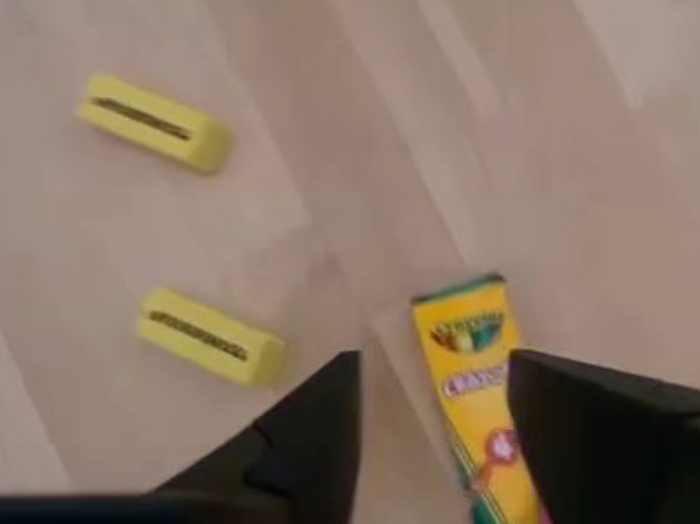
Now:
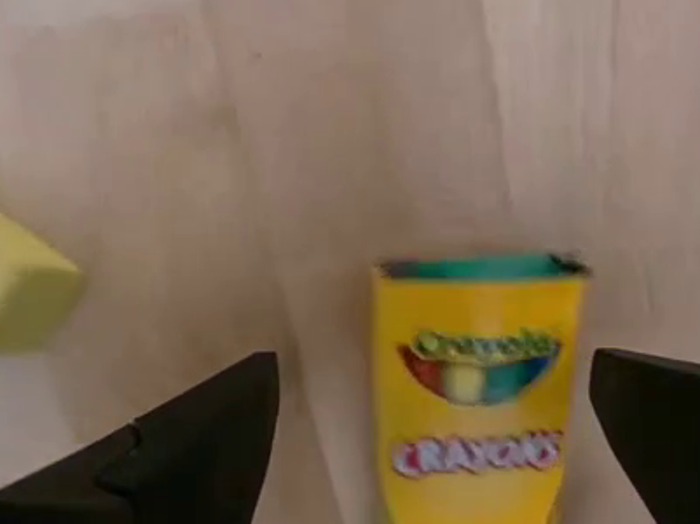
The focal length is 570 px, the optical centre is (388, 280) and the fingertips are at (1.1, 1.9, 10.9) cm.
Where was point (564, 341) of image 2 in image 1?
[504, 312]
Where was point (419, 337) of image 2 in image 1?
[437, 326]
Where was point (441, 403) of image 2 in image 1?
[456, 355]
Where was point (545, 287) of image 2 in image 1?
[487, 290]
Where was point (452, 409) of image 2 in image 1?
[463, 357]
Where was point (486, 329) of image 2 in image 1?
[466, 315]
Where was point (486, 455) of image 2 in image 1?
[487, 377]
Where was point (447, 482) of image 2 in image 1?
[473, 396]
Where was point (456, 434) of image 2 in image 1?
[470, 369]
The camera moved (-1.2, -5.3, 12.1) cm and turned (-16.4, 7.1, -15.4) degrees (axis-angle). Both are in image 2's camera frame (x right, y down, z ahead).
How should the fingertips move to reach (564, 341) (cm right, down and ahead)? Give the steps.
In image 1: (504, 312)
Lens distortion: small
Corrected for the turn = (504, 312) rotated by (16.4, -7.1, 15.4) degrees = (443, 170)
Parallax in y = 170 - 341 = -171 px
Pixels from centre = 170 - 280 = -110 px
Depth = (focal length * move down - pixels from centre * move ahead) / parallax = (570 * (-5.3) - (-110) * 12.1) / (-171) = (-3021 - (-1331)) / (-171) = -1690 / (-171) = 9.9 cm
Right of the camera = (x - centre x) * depth / focal length = (564 - 388) * 9.9 / 570 = 3.1 cm
Down from the camera = (y - centre y) * depth / focal length = (341 - 280) * 9.9 / 570 = 1.1 cm
From the fingertips = (right, down, depth) - fingertips = (3.1, 1.1, 9.9) - (1.1, 1.9, 10.9) = (2.0, -0.8, -1.0) cm
Between the fingers? maybe
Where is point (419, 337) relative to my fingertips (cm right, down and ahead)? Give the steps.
In image 1: (437, 326)
Lens distortion: small
Corrected for the turn = (437, 326) rotated by (16.4, -7.1, 15.4) degrees = (375, 165)
Parallax in y = 165 - 337 = -172 px
Pixels from centre = 165 - 280 = -115 px
Depth = (focal length * move down - pixels from centre * move ahead) / parallax = (570 * (-5.3) - (-115) * 12.1) / (-172) = (-3021 - (-1391.5)) / (-172) = -1629.5 / (-172) = 9.5 cm
Right of the camera = (x - centre x) * depth / focal length = (419 - 388) * 9.5 / 570 = 0.5 cm
Down from the camera = (y - centre y) * depth / focal length = (337 - 280) * 9.5 / 570 = 0.9 cm
From the fingertips = (right, down, depth) - fingertips = (0.5, 0.9, 9.5) - (1.1, 1.9, 10.9) = (-0.6, -1.0, -1.4) cm
Between the fingers? maybe
